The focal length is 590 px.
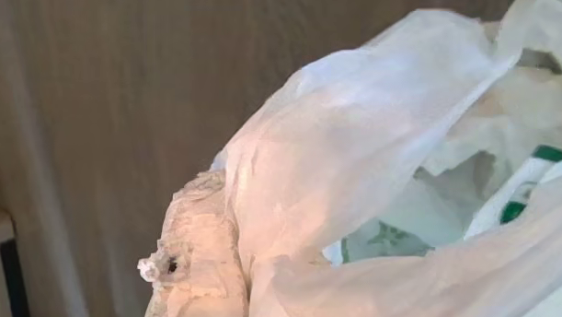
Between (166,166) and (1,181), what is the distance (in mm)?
984

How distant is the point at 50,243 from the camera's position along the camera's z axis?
171.2 cm

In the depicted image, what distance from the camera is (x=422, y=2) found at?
747mm

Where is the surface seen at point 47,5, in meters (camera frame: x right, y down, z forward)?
(-0.544, -0.358, 1.360)

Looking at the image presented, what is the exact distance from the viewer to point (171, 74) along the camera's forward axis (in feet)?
3.60

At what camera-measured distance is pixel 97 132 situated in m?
1.33

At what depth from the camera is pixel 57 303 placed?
1.81 meters

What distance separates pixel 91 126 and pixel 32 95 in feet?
1.00

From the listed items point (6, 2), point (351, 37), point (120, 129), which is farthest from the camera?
point (6, 2)

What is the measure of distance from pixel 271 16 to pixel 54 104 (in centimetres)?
77.5

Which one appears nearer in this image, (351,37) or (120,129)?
(351,37)

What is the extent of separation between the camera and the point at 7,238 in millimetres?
1897

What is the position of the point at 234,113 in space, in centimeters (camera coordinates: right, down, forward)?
(-8.2, -7.4, 100.6)

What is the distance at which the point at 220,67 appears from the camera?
100.4 cm

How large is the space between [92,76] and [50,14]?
20.3 centimetres

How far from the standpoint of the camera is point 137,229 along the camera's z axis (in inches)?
52.31

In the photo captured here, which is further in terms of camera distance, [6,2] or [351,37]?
[6,2]

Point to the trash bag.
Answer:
[515, 261]
